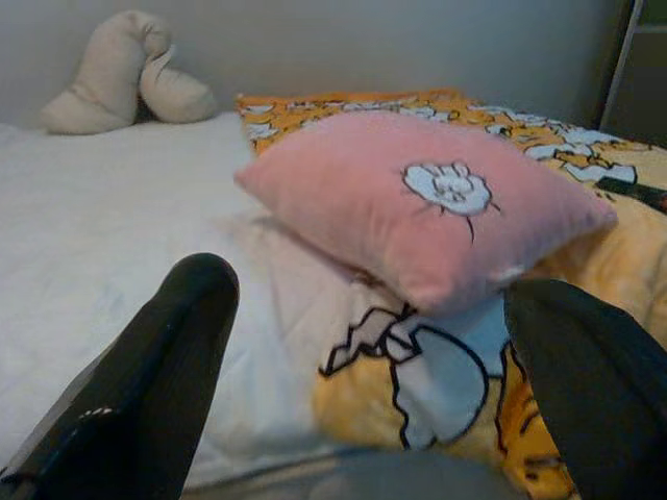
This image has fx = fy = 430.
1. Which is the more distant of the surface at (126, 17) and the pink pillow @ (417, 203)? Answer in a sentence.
Of the surface at (126, 17) and the pink pillow @ (417, 203), the more distant from the viewpoint is the surface at (126, 17).
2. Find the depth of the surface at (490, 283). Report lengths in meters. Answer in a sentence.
The distance from the camera to the surface at (490, 283) is 0.344 meters.
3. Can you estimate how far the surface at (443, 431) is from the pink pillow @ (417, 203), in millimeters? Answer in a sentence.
The pink pillow @ (417, 203) and the surface at (443, 431) sit about 201 millimeters from each other.
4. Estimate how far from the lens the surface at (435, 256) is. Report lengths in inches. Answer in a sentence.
The camera sees the surface at (435, 256) at a depth of 13.0 inches.
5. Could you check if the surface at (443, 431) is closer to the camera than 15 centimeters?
No
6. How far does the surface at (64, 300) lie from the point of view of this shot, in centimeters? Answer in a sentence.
The surface at (64, 300) is at a depth of 47.3 centimeters.
